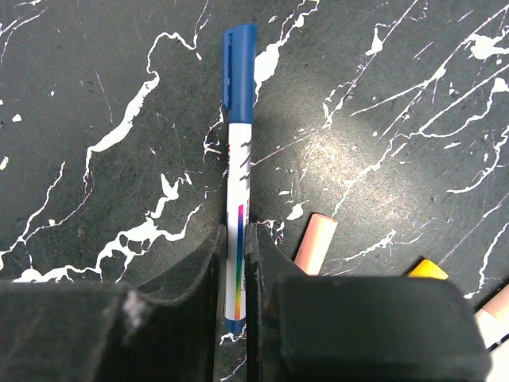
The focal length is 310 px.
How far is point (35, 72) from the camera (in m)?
0.147
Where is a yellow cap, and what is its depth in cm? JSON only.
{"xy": [426, 268], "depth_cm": 14.4}
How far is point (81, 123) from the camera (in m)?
0.149
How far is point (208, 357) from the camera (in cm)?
7.2
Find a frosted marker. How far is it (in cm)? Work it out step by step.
Position in the image: (239, 40)
Endpoints: (228, 330), (240, 25)
Span in pixels = sqrt((240 - 228)**2 + (330 - 25)**2) = 305 px
True span ~ 13.9 cm
Depth = focal length * true span / span in pixels = 310 * 13.9 / 305 = 14.1 cm
